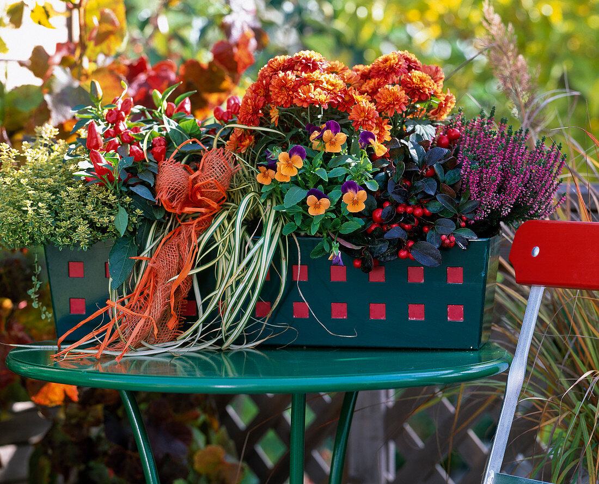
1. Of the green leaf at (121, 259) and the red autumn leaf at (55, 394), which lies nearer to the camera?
The green leaf is closest.
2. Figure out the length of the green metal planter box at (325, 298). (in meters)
Roughly 0.588 m.
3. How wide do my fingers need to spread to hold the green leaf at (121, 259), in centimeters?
3.5 cm or so.
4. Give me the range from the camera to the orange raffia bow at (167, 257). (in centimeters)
I'd estimate 87.5 cm.
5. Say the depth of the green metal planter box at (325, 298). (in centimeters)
It's roughly 89.6 cm from the lens.
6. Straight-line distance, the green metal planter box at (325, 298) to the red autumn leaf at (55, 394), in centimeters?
Best guess: 61.2 cm.
